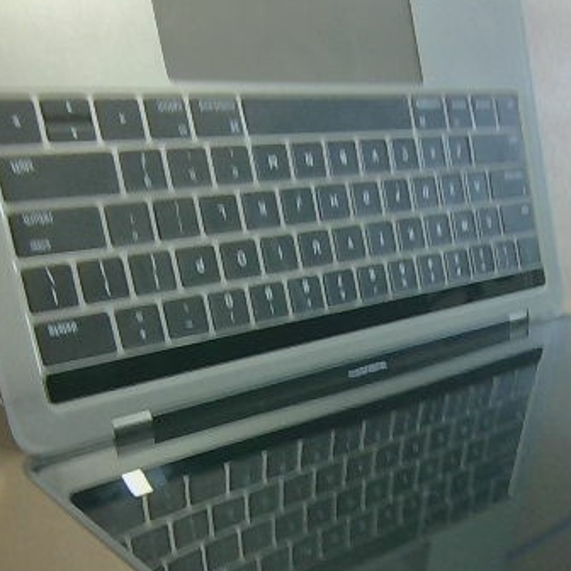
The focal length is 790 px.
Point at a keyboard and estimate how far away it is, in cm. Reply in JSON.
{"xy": [191, 230], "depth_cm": 31.6}
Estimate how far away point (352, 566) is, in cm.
19.1
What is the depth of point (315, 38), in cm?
35.9
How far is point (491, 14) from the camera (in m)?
0.436
